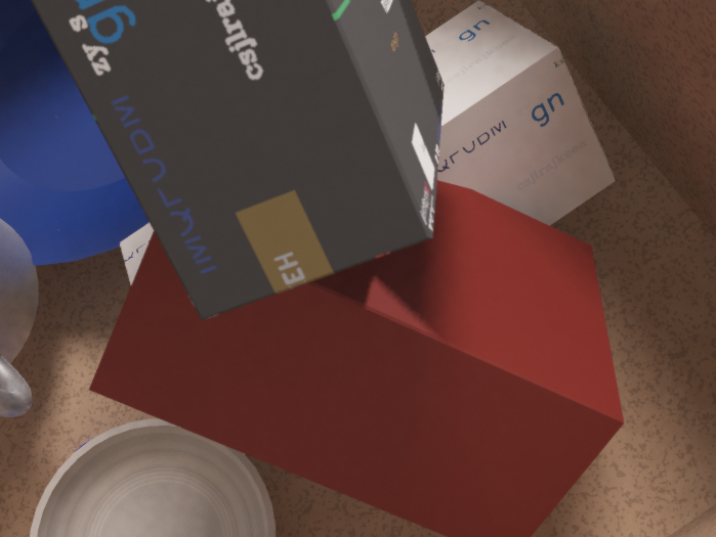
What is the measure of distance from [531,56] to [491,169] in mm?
46

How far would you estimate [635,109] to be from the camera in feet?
1.435

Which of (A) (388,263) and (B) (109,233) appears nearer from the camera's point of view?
(A) (388,263)

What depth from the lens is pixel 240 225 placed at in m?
0.219

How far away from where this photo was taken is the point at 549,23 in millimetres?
471

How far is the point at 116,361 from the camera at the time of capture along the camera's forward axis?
31.9cm

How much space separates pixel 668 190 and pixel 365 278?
206mm

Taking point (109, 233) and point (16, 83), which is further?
point (16, 83)

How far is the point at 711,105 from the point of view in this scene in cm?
36.2

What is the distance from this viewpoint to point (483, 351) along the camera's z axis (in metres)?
0.307

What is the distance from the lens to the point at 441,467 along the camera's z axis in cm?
32.9

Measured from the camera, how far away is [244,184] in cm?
21.5

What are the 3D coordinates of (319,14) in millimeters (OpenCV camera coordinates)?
(-8, -51, 199)

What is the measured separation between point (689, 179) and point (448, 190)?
0.389ft

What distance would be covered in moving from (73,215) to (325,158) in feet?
0.955

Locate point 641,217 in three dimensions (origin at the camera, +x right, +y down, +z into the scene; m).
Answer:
(0.130, -0.023, 0.455)
